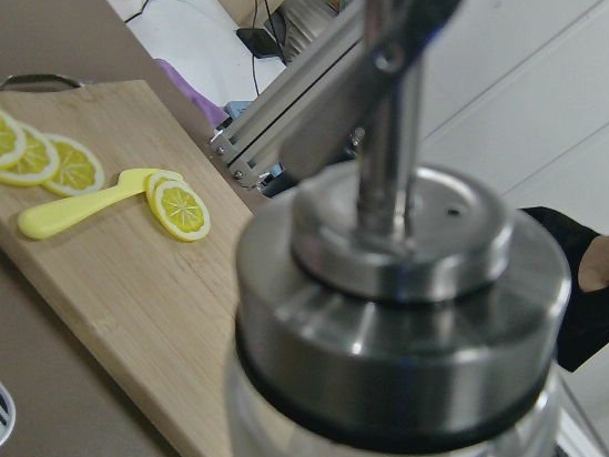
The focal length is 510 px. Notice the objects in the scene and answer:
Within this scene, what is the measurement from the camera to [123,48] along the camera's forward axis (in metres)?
0.569

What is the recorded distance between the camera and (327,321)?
0.162 meters

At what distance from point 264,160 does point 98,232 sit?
0.225 m

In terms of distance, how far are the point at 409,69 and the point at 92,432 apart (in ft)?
0.908

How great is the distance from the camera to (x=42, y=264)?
1.074ft

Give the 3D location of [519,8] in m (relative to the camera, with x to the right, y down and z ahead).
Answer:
(0.883, -0.904, 2.081)

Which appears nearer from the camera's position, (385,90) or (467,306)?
(385,90)

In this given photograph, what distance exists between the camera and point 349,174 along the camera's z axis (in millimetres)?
206

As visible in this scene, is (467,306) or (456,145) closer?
(467,306)

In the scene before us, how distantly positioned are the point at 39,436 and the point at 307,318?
20.6 cm

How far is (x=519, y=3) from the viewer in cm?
207.7

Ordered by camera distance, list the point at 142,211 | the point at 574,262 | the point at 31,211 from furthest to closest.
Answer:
the point at 574,262 → the point at 142,211 → the point at 31,211

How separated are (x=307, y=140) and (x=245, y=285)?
0.059m

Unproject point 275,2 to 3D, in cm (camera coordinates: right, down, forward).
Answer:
(-6.7, -52.7, 120.3)

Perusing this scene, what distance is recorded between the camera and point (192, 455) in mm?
331

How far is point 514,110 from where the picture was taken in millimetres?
2206

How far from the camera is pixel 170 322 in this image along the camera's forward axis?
37.3cm

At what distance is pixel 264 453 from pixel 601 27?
232.1cm

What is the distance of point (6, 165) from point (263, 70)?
87.6cm

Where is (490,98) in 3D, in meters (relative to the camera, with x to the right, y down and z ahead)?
(0.816, -0.571, 2.225)

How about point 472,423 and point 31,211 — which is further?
point 31,211

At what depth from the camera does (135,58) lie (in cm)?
57.3

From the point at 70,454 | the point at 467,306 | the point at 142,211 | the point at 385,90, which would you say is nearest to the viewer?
the point at 385,90
